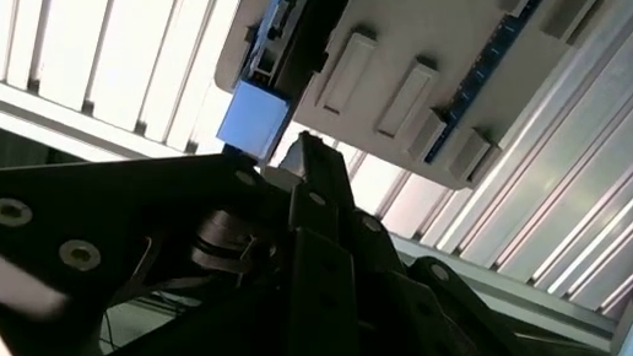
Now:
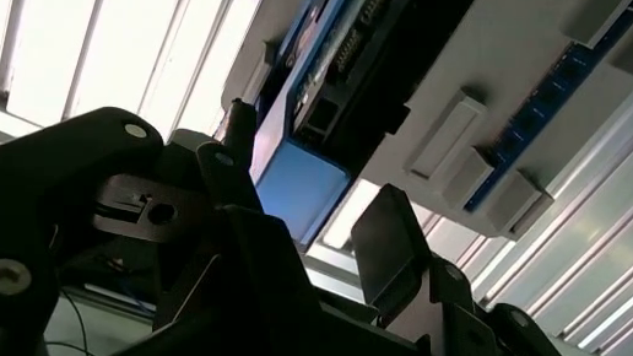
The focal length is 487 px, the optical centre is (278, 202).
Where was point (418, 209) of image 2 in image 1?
[390, 166]
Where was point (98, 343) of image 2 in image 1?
[125, 334]
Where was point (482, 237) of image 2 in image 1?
[450, 190]
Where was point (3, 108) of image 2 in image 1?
[35, 93]
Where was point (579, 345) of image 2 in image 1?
[548, 290]
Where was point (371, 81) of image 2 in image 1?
[298, 35]
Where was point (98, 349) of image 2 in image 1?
[122, 339]
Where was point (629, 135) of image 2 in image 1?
[569, 92]
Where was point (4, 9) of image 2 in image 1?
[35, 9]
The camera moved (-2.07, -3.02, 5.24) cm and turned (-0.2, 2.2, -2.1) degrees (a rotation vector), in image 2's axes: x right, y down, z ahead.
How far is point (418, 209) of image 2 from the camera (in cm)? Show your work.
Match in image 1: (390, 166)
Lens distortion: small
Corrected for the turn = (390, 166) rotated by (0.2, -2.2, 2.1) degrees = (372, 168)
Disparity in x = 372 - 418 = -46 px
Pixels from centre = 372 - 278 = 94 px
Depth = (focal length * move right - pixels from centre * move ahead) / disparity = (487 * (-2.07) - 94 * 5.24) / (-46) = (-1008.09 - 492.56) / (-46) = -1500.65 / (-46) = 32.6 cm
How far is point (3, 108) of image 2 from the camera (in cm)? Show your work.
Match in image 1: (35, 93)
Lens distortion: small
Corrected for the turn = (35, 93) rotated by (0.2, -2.2, 2.1) degrees = (15, 80)
Disparity in y = 80 - 108 = -28 px
Pixels from centre = 80 - 202 = -122 px
Depth = (focal length * move down - pixels from centre * move ahead) / disparity = (487 * (-3.02) - (-122) * 5.24) / (-28) = (-1470.74 - (-639.28)) / (-28) = -831.46 / (-28) = 29.7 cm
